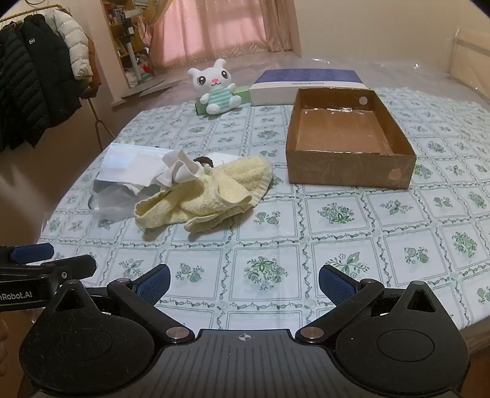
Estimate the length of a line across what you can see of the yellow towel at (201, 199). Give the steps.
Actual span ≈ 22.2 cm
Opposite edges: (147, 228), (271, 164)
Apparent span = √((271 − 147)² + (228 − 164)²) = 140 px
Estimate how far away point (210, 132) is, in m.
0.572
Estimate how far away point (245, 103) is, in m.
0.690
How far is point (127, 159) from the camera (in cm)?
40.4
